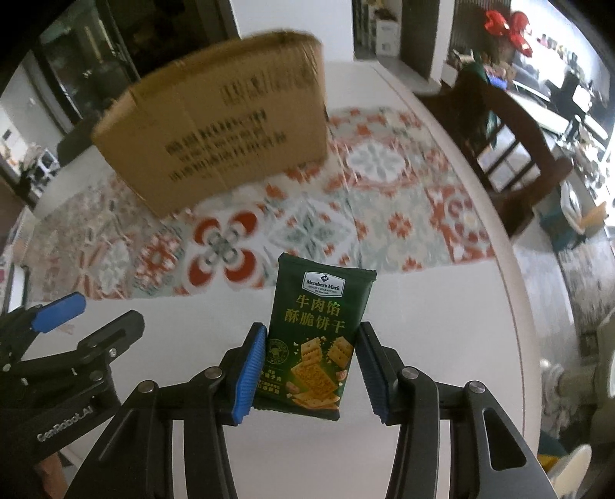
The dark green cracker packet near (317, 334) sits 10.8cm from the camera.
Weighing the box near (215, 126) against the surface at (383, 405) for camera distance, the nearer is the surface at (383, 405).
Ranking the surface at (364, 303) and the surface at (214, 337) by depth, the farther comes out as the surface at (214, 337).
The distance between the lens and the surface at (241, 335) is 19.2cm.
Of the two, the surface at (361, 101) and the surface at (298, 364), the farther is the surface at (361, 101).
